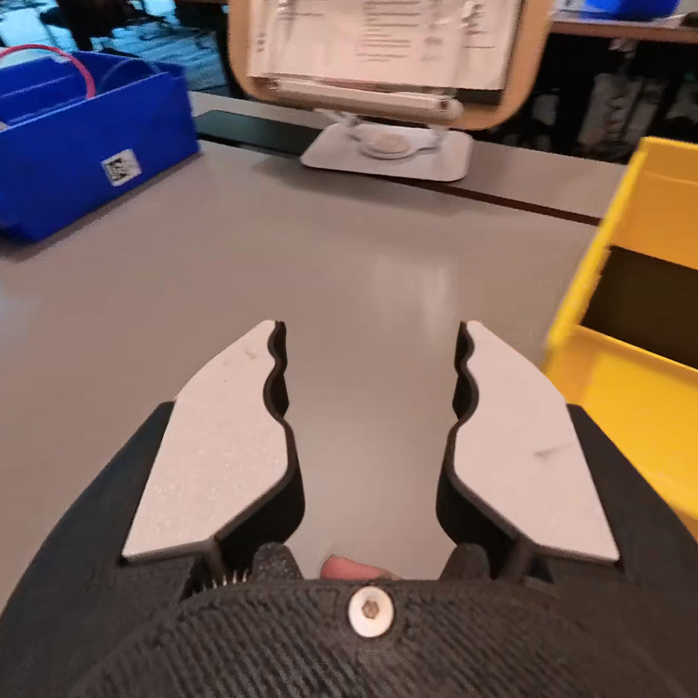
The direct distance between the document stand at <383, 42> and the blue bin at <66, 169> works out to 36.0 centimeters.
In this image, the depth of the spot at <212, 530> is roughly 6.5 centimeters.
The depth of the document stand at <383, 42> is 38.2 centimeters.
